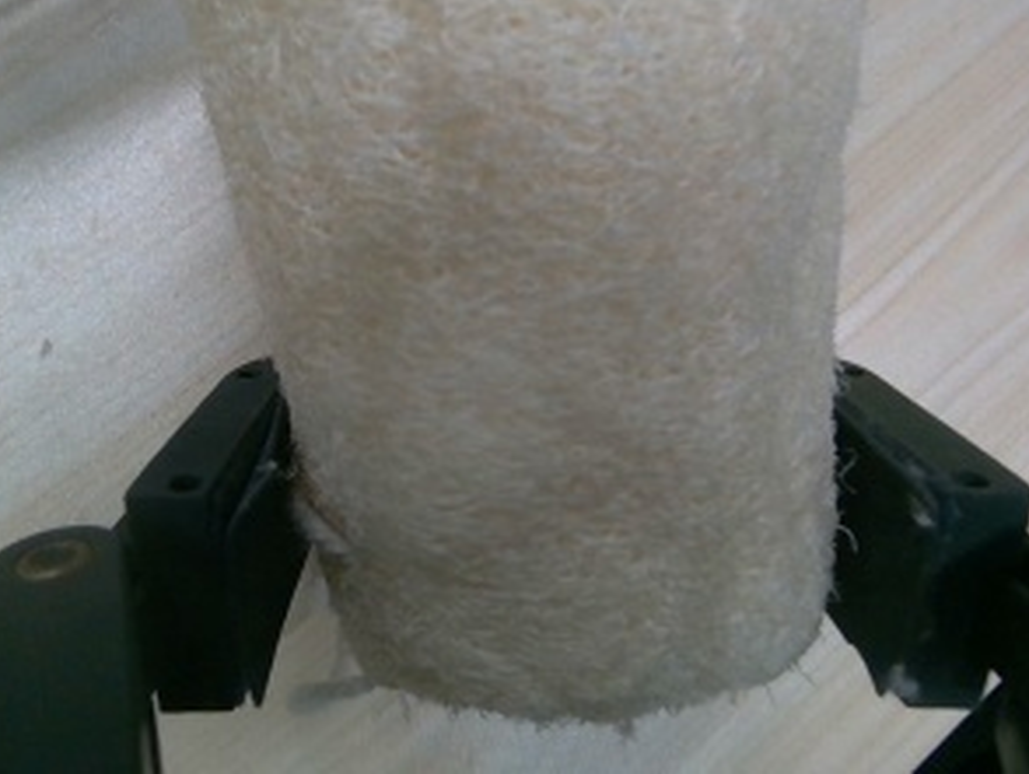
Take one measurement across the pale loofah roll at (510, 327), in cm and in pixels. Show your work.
Actual size ≈ 4.8 cm
Edge pixels: (274, 327), (831, 327)
Size in the image = 831 − 274 = 557 px
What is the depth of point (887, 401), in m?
0.083
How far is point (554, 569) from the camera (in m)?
0.064
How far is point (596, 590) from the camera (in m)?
0.064
